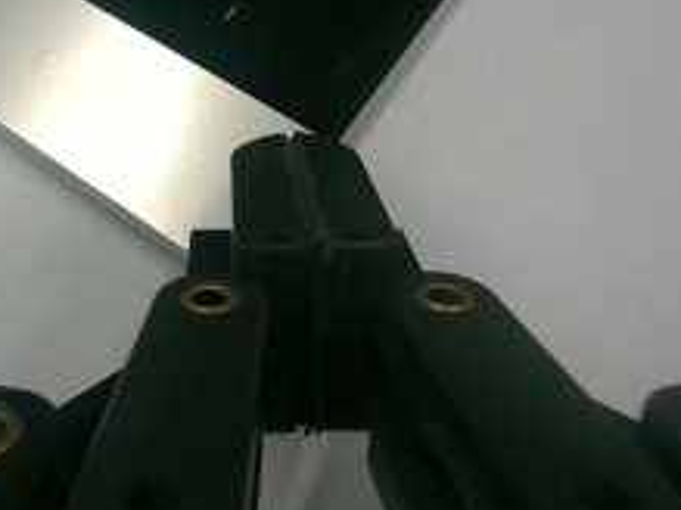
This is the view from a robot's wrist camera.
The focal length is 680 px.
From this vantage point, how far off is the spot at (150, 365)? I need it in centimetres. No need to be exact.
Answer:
The camera is 6 centimetres from the spot at (150, 365).
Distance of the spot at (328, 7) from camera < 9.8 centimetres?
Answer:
no
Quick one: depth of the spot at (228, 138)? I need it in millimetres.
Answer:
I'd estimate 108 millimetres.
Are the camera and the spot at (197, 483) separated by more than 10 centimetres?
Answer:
no
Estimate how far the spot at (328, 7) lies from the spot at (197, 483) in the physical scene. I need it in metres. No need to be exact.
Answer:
Looks like 0.10 metres.
